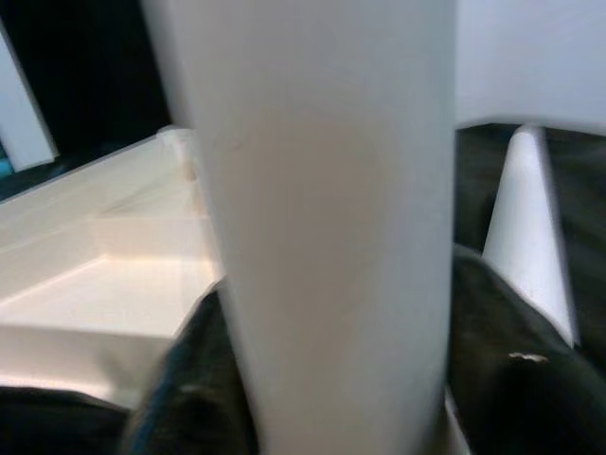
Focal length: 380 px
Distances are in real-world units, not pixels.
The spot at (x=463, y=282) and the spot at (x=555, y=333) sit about 15 millimeters from each other.
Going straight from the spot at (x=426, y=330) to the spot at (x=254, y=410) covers 31 millimeters.
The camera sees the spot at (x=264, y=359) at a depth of 60 millimeters.
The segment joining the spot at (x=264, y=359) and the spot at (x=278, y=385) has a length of 5 millimeters.
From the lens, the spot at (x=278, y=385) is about 61 millimeters away.
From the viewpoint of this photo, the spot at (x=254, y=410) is 62 millimeters away.
